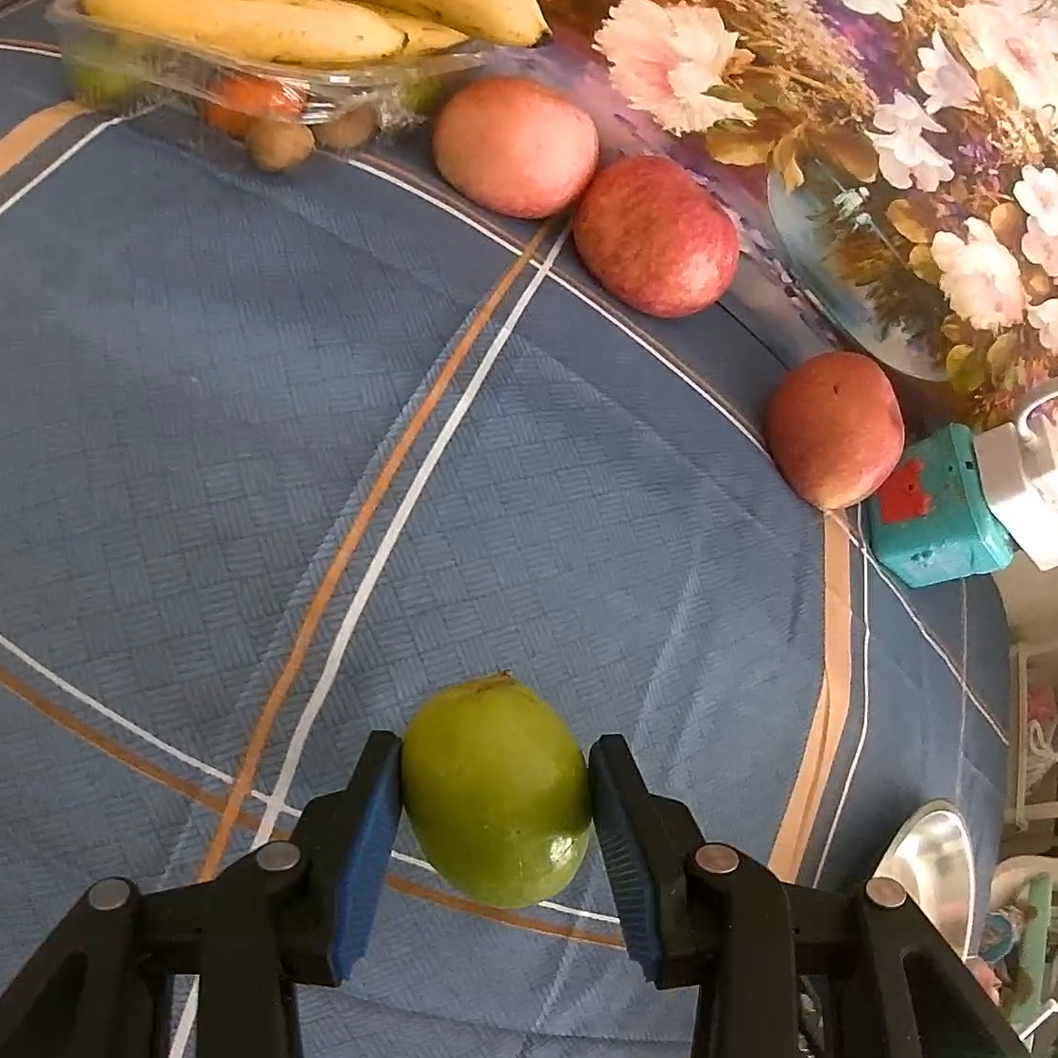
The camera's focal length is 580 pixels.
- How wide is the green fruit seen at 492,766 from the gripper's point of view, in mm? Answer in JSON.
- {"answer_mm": 36}
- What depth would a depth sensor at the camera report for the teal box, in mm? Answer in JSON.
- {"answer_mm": 267}
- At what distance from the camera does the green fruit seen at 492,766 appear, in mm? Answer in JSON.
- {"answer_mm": 103}
